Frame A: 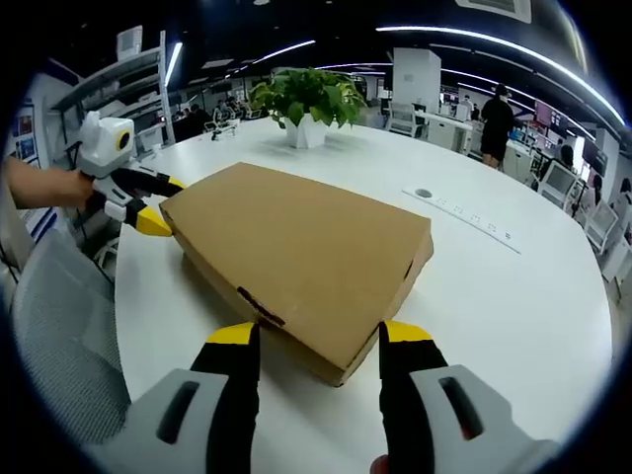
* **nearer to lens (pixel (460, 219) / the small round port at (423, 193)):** Pixel (460, 219).
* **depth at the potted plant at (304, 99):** 54.1 centimeters.
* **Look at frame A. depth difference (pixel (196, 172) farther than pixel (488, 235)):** 29.7 centimeters.
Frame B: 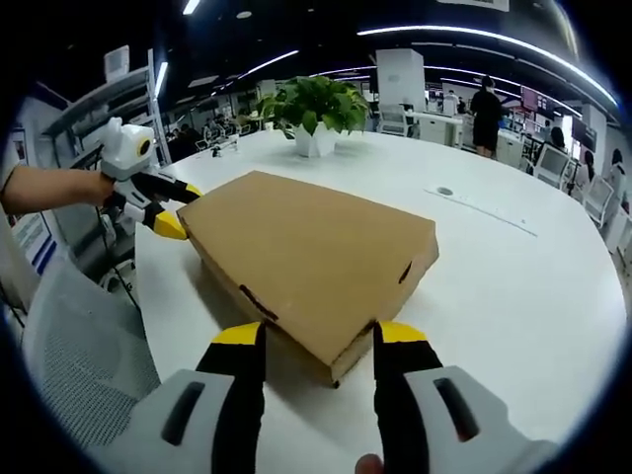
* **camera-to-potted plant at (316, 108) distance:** 55.8 centimeters.
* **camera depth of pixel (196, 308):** 22.4 centimeters.
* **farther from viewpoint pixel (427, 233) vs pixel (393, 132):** Pixel (393, 132).
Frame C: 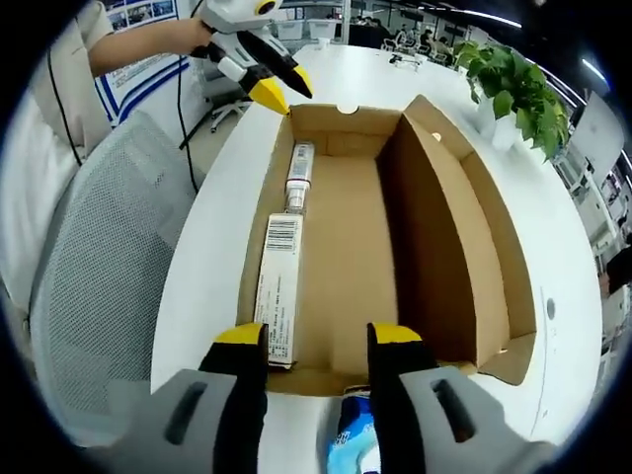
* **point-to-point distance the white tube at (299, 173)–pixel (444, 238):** 17.5 centimeters.
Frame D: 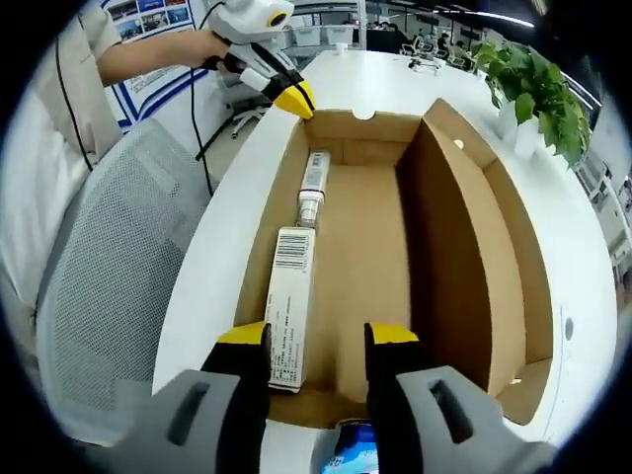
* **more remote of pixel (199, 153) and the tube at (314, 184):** Pixel (199, 153).
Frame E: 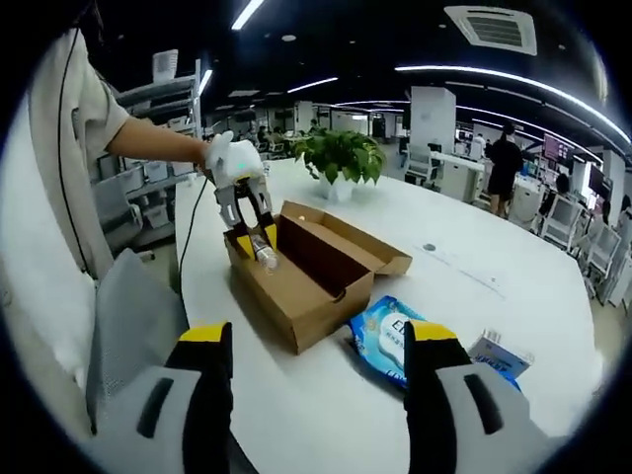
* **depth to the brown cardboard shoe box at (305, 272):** 45.2 centimeters.
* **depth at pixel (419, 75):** 350.9 centimeters.
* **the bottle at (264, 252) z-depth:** 32.3 centimeters.
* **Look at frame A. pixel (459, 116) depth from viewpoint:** 354.3 centimeters.
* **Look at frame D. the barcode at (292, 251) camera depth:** 15.1 centimeters.
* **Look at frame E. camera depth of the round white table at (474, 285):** 37.5 centimeters.
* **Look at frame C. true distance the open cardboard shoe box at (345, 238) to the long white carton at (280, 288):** 11.1 centimeters.
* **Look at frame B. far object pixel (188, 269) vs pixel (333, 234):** Pixel (188, 269).
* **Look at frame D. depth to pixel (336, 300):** 18.8 centimeters.
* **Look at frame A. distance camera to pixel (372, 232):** 15.6 centimeters.
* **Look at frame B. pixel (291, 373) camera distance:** 15.8 centimeters.
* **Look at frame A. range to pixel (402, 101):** 429.4 centimeters.
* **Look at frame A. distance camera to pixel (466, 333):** 16.4 centimeters.
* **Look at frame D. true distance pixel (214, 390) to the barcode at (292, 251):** 11.2 centimeters.
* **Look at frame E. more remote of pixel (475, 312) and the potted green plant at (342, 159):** The potted green plant at (342, 159).
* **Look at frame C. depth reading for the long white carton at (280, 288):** 14.1 centimeters.
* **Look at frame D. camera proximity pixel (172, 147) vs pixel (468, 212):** Pixel (468, 212).
